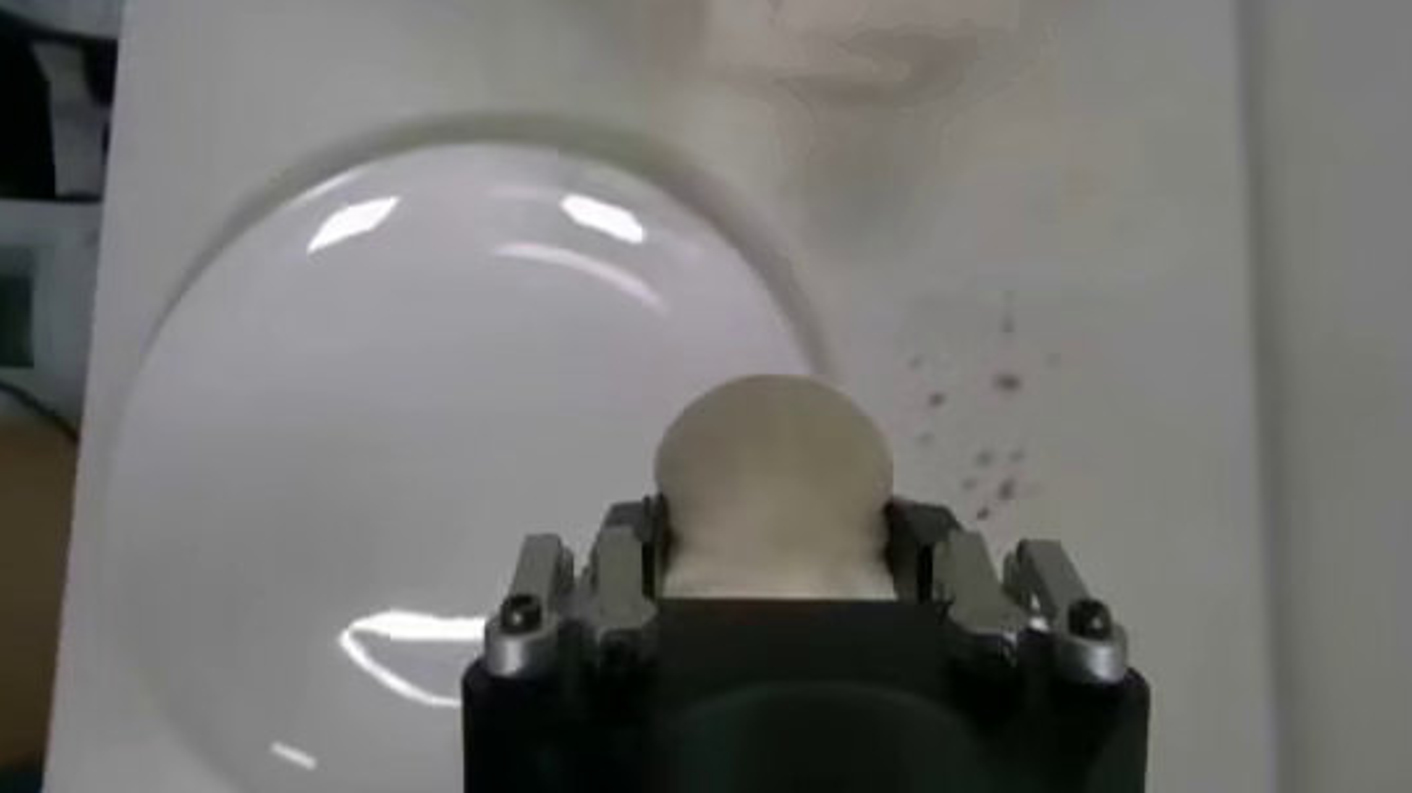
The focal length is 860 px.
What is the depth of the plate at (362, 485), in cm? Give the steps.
True span ≈ 31.1 cm
Edge pixels: (178, 719), (622, 178)
Span in pixels = √((622 - 178)² + (719 - 178)²) = 700 px
Distance = focal length · true span / span in pixels = 860 · 31.1 / 700 = 38.2 cm
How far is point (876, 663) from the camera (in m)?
0.15
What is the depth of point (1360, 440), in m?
0.42
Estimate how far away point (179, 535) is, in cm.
38.0
